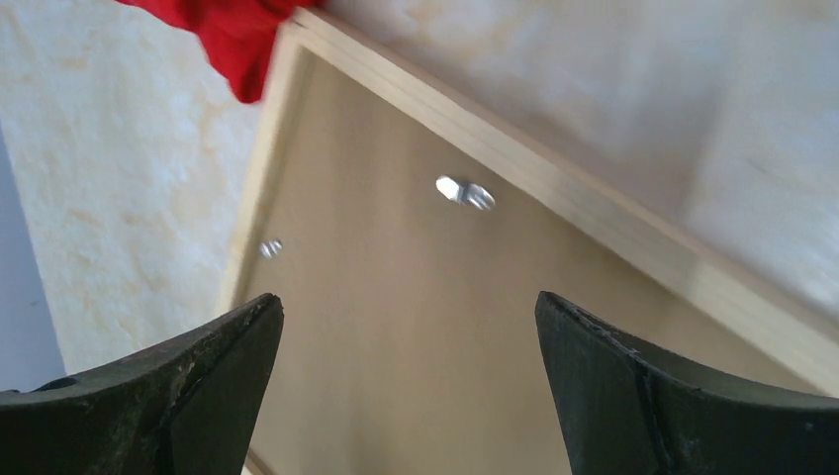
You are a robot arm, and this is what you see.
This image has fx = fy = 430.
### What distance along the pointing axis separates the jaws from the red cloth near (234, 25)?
122 millimetres.

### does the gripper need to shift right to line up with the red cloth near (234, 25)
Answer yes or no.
No.

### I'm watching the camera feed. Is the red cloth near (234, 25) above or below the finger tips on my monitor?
Above.

